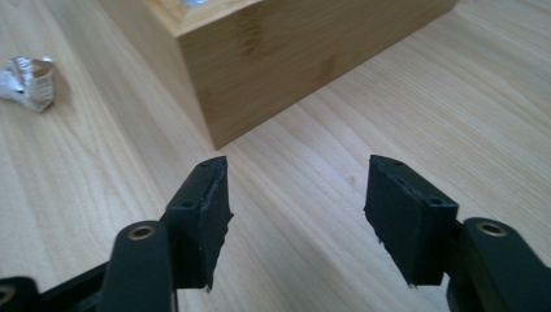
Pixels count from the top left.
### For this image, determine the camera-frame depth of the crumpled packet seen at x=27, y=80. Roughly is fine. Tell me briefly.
0.17 metres from the camera.

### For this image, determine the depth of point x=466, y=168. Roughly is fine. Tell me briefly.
0.15 metres from the camera.

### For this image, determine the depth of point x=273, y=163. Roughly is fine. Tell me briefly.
0.16 metres from the camera.

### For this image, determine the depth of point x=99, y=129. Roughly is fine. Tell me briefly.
0.17 metres from the camera.

